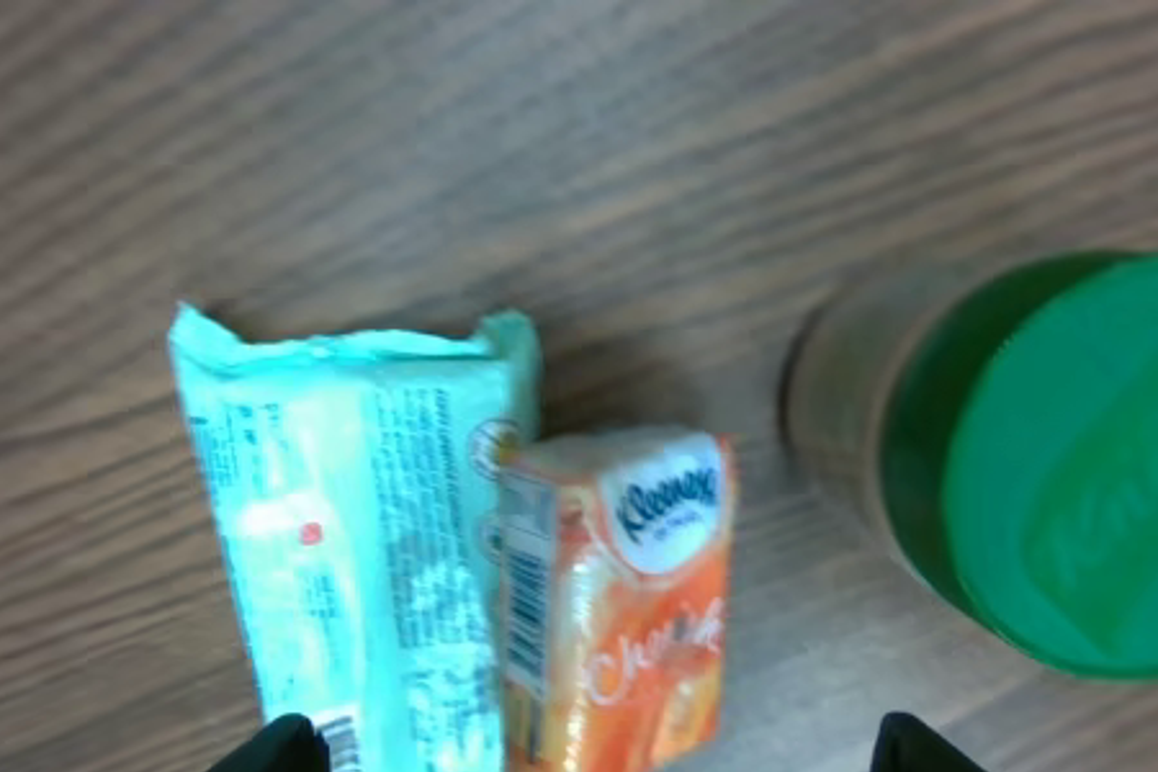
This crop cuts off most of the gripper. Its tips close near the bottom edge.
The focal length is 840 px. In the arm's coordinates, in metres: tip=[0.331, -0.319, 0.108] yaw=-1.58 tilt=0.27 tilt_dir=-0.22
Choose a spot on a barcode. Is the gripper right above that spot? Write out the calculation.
Barcode: pixel (526, 567)
Where the gripper would land: (560, 580)
Error right in the picture: about -0.007 m
Error up in the picture: about 0.000 m
Picture right, in the arm's axes = (cos(yaw), sin(yaw)) = (cos(-1.58), sin(-1.58)) = (-0.009, -1.000)
Picture up, in the arm's axes = (-sin(yaw), cos(yaw)) = (1.000, -0.009)
Move = error right * picture right + error up * picture up = -0.007 * (-0.009, -1.000) + 0.000 * (1.000, -0.009) = (0.000, 0.007) m
New position = tip + move = (0.331, -0.319) + (0.000, 0.007) = (0.331, -0.312) m
Distance to move = sqrt(0.000^2 + 0.007^2) = 0.007 m
Lined up (within 0.02 m)? 0.007 < 0.02, so yes
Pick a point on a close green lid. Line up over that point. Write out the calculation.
Close green lid: pixel (1156, 454)
Where the gripper would land: (560, 580)
Error right in the picture: about 0.088 m
Error up in the picture: about 0.031 m
Picture right, in the arm's axes = (cos(yaw), sin(yaw)) = (cos(-1.58), sin(-1.58)) = (-0.009, -1.000)
Picture up, in the arm's axes = (-sin(yaw), cos(yaw)) = (1.000, -0.009)
Move = error right * picture right + error up * picture up = 0.088 * (-0.009, -1.000) + 0.031 * (1.000, -0.009) = (0.030, -0.088) m
New position = tip + move = (0.331, -0.319) + (0.030, -0.088) = (0.361, -0.407) m
Distance to move = sqrt(0.030^2 + (-0.088)^2) = 0.093 m
Lined up before moving (within 0.02 m)? 0.093 >= 0.02, so no
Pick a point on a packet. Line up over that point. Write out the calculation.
Packet: pixel (356, 428)
Where the gripper would land: (560, 580)
Error right in the picture: about -0.041 m
Error up in the picture: about 0.026 m
Picture right, in the arm's axes = (cos(yaw), sin(yaw)) = (cos(-1.58), sin(-1.58)) = (-0.009, -1.000)
Picture up, in the arm's axes = (-sin(yaw), cos(yaw)) = (1.000, -0.009)
Move = error right * picture right + error up * picture up = -0.041 * (-0.009, -1.000) + 0.026 * (1.000, -0.009) = (0.026, 0.041) m
New position = tip + move = (0.331, -0.319) + (0.026, 0.041) = (0.357, -0.278) m
Distance to move = sqrt(0.026^2 + 0.041^2) = 0.049 m
Lined up before moving (within 0.02 m)? 0.049 >= 0.02, so no
